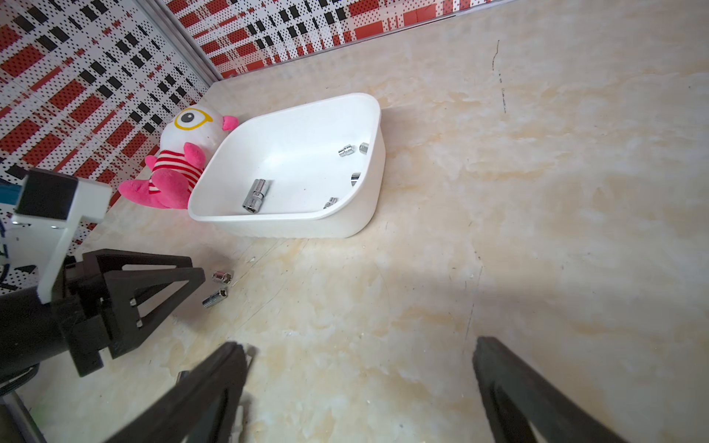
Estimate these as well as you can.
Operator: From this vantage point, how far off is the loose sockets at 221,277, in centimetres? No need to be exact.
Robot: Approximately 31 centimetres.
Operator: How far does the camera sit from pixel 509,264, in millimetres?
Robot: It's 208 millimetres away.
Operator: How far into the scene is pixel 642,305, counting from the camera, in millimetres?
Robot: 166 millimetres or so.
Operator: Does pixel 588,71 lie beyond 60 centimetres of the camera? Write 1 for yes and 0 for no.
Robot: 0
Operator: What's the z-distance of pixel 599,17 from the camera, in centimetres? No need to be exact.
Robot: 31 centimetres or so.
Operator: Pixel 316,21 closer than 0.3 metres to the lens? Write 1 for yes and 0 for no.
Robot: 0
